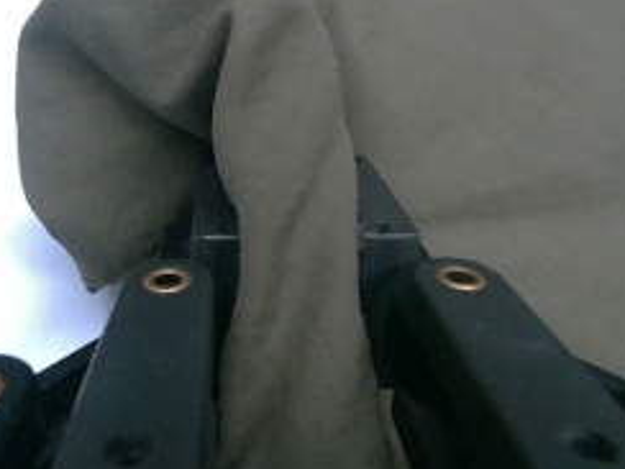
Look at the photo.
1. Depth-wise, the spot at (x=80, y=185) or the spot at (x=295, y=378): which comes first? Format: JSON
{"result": "spot at (x=295, y=378)"}
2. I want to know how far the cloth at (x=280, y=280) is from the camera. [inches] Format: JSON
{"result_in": 3.1}
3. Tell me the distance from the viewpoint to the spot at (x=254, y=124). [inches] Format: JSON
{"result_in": 3.4}
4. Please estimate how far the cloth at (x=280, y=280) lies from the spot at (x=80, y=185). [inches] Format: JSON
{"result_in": 2.3}
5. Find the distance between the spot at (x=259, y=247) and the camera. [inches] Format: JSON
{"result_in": 3.2}
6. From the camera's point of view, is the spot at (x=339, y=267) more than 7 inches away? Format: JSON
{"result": false}
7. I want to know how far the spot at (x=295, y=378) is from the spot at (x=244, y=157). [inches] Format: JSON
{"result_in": 1.3}
